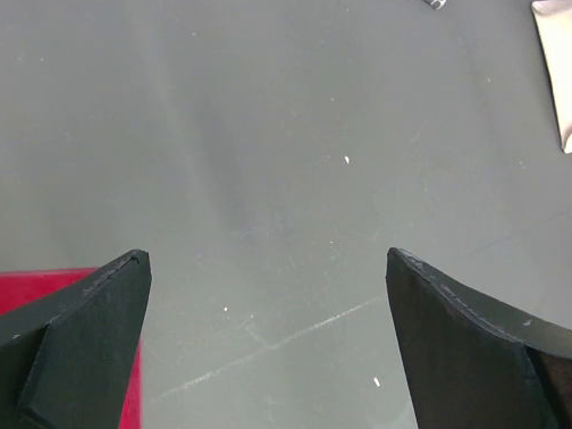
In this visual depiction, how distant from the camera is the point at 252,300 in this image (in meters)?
0.344

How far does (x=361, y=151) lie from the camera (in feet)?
1.235

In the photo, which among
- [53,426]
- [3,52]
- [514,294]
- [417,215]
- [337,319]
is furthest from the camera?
[514,294]

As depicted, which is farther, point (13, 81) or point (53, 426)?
point (13, 81)

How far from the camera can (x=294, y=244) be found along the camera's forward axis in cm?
35.6

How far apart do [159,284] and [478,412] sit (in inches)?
10.62

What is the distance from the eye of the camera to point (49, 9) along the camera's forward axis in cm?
30.2

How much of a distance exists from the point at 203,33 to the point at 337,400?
31.0cm

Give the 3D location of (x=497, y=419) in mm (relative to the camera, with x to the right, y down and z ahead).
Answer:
(36, 35, 79)

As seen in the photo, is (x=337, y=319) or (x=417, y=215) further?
(x=417, y=215)

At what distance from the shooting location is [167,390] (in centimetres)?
32.2

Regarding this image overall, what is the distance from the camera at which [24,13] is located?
11.67 inches

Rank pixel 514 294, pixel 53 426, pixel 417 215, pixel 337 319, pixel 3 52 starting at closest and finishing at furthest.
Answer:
1. pixel 53 426
2. pixel 3 52
3. pixel 337 319
4. pixel 417 215
5. pixel 514 294

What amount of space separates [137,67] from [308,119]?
13.8 cm

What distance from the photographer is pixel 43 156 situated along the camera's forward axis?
29.9 centimetres

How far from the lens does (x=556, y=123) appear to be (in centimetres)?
44.4

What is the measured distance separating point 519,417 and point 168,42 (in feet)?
1.076

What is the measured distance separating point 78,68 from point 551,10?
0.433 meters

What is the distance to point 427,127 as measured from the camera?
397 millimetres

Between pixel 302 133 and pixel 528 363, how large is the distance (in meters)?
0.306

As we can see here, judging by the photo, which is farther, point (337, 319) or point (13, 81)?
point (337, 319)

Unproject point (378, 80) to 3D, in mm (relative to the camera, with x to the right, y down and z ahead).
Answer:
(79, -116, 383)

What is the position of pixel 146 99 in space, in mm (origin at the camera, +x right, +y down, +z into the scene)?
(-103, -86, 322)
